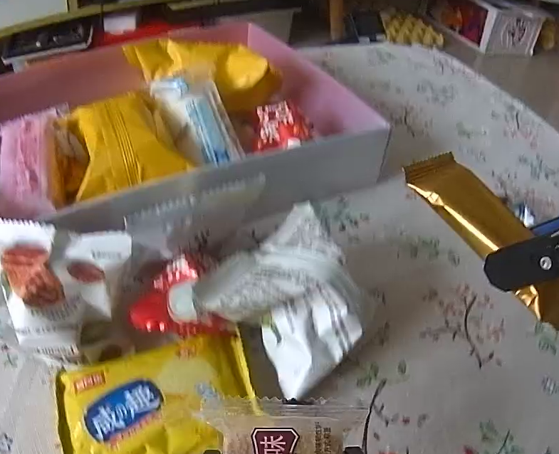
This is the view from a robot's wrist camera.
the point at [176, 187] depth from viewpoint ... 10.7 in
depth to the point at [83, 334] ... 8.6 in
gold bar in view ... yep
red candy in view ... yep
camera-nearest of the white nut-picture pack and the point at [507, 146] ... the white nut-picture pack
farther item, the yellow cracker pack at [142, 418] vs the point at [280, 349] ... the point at [280, 349]
